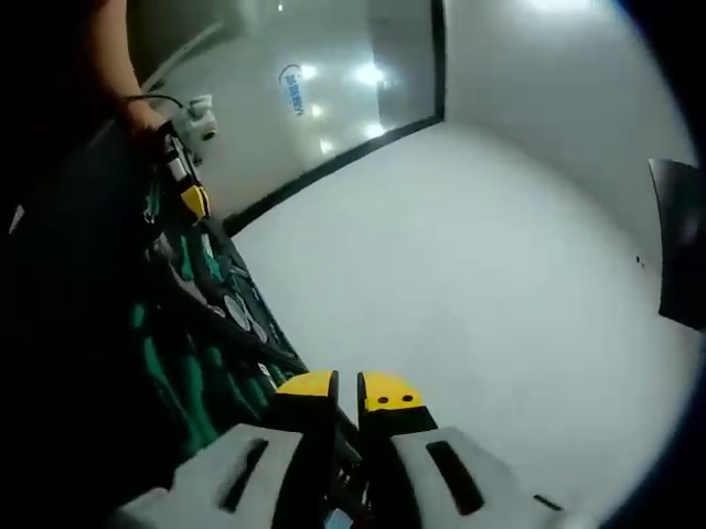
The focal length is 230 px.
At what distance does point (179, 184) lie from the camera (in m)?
0.253

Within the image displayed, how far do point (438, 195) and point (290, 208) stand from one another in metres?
0.654

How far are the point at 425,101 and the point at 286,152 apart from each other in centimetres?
98.0

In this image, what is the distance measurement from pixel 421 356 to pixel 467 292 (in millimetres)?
253

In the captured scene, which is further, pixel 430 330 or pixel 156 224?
pixel 430 330

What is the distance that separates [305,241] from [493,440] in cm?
93.7

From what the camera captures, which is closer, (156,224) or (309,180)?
(156,224)

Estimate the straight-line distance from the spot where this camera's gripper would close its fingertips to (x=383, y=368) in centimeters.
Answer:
53.3

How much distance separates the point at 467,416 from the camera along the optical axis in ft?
1.561

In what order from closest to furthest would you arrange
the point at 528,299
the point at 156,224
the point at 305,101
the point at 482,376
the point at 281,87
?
the point at 156,224
the point at 482,376
the point at 528,299
the point at 281,87
the point at 305,101

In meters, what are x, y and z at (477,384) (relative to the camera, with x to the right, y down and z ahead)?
(0.353, 0.335, 0.519)

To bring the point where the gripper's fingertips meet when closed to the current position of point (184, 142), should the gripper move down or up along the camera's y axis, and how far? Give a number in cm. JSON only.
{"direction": "up", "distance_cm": 24.3}

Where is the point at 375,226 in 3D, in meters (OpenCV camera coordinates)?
(0.095, -0.143, 0.877)

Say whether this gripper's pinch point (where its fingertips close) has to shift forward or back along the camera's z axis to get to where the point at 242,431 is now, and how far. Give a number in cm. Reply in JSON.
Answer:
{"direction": "back", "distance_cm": 7.8}

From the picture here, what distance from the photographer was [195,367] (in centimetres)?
11.6

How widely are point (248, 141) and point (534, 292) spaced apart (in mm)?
1225

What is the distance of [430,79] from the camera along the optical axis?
1.072 m

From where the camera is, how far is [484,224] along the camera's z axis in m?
0.811

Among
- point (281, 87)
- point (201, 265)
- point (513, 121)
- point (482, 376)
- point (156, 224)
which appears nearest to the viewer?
point (156, 224)

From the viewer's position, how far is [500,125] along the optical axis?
104.6cm

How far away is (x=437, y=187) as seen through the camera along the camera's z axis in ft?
3.135

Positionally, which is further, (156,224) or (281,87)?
(281,87)

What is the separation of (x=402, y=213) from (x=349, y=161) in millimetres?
457

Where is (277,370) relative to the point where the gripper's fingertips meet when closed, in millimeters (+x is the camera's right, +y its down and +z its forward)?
(-104, 81, 138)

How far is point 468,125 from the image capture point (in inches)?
49.24

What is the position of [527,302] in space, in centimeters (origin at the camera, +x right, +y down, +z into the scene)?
(59.5, 12.9, 61.1)

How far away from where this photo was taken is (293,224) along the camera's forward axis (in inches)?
37.37
